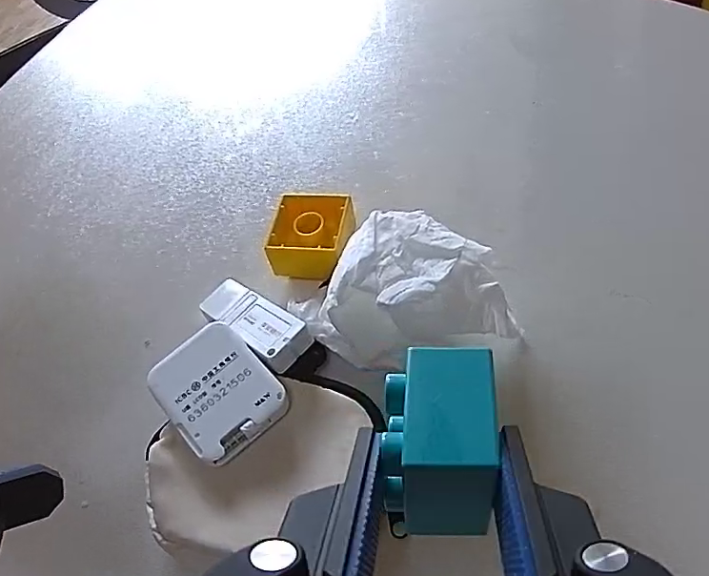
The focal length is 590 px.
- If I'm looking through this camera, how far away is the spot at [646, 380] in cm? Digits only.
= 20.5
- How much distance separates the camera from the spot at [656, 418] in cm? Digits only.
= 19.5
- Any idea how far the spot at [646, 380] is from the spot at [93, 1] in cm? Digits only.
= 165.9
